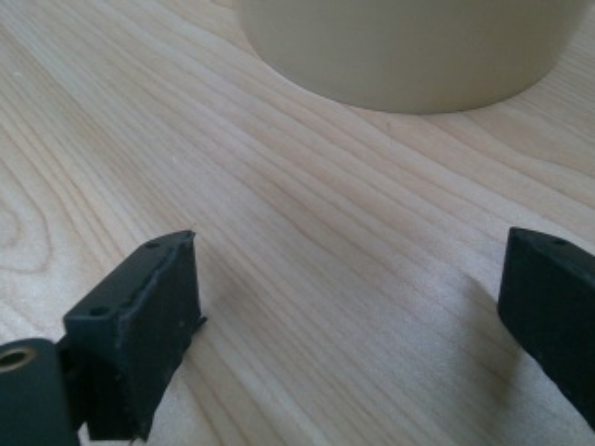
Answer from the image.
ok so the spot at pixel (79, 175) and the spot at pixel (543, 255), which one is further away from the camera in this shot
Return JSON.
Answer: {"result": "spot at pixel (79, 175)"}
Tell me: the spot at pixel (67, 132) or the spot at pixel (424, 287), which is nearer the camera? Return JSON.
Answer: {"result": "spot at pixel (424, 287)"}
depth from camera for the spot at pixel (343, 301)
(in cm) Return JSON.
Answer: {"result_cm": 10.4}
How far does the camera sit from the spot at pixel (402, 227) (cm)? Return JSON.
Answer: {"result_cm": 11.4}
How far off is the spot at pixel (264, 244) from whoever took this picture (cm)? Return JSON.
Answer: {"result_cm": 11.3}
How much is the distance from the spot at pixel (79, 175) to the spot at pixel (343, 301) (cm)? Return JSON.
Answer: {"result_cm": 8.9}
Now find how far the spot at pixel (264, 244) is from the spot at pixel (543, 255). (in cm) Return JSON.
Answer: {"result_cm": 6.7}
From the spot at pixel (424, 287), how far is the spot at pixel (402, 227) (cm)? Return JSON.
Answer: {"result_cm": 1.8}
